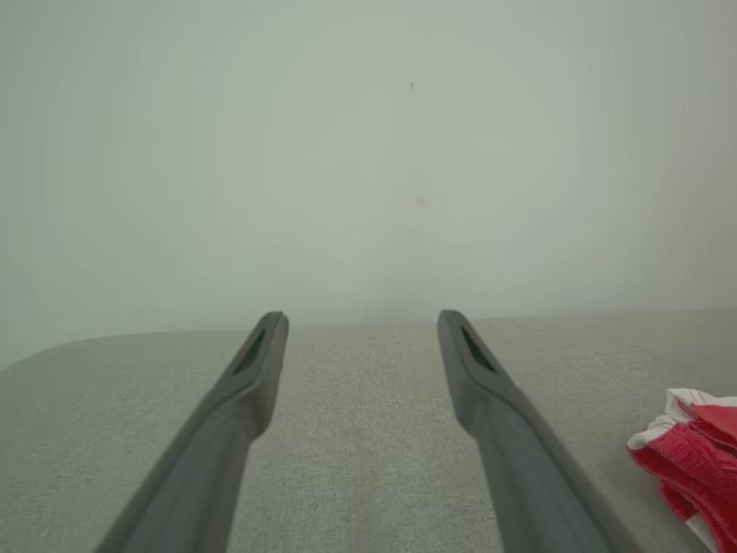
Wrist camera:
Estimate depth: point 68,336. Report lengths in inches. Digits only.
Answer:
26.1
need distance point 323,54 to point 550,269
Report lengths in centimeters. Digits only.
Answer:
52.0
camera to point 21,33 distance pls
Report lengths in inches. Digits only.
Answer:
19.1
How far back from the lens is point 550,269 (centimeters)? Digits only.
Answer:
69.4
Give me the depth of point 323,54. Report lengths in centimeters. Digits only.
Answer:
53.2
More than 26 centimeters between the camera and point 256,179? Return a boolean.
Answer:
true
